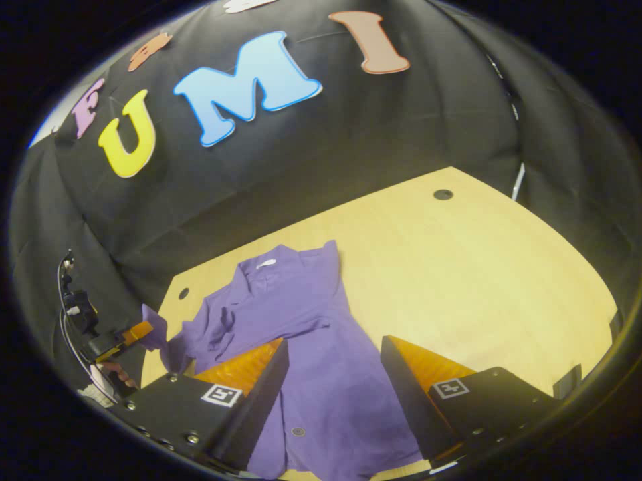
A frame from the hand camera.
point (297, 250) distance from viewpoint: 22.2 in
deeper of point (425, 164) and point (188, 347): point (425, 164)
point (361, 278) vs point (348, 149) farther: point (348, 149)
camera range to point (287, 280): 17.9 in
point (466, 130) distance from viewpoint: 18.4 in
